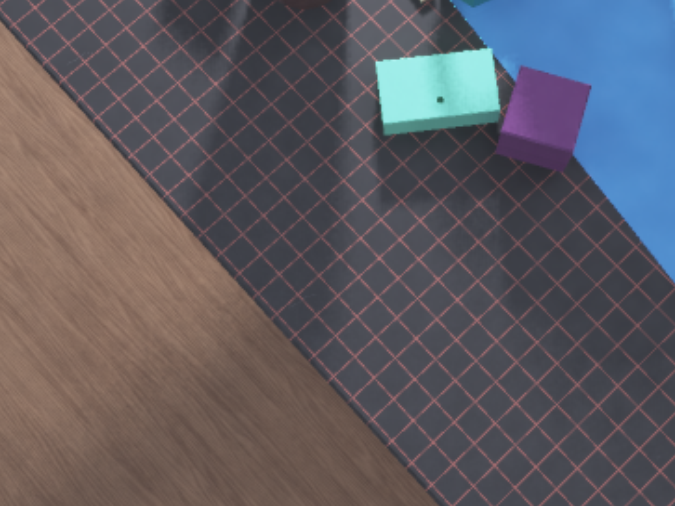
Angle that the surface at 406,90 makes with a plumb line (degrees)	90
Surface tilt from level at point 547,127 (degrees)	0
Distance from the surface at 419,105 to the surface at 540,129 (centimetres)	7
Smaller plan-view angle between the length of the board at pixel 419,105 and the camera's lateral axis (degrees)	6
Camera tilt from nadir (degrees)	12
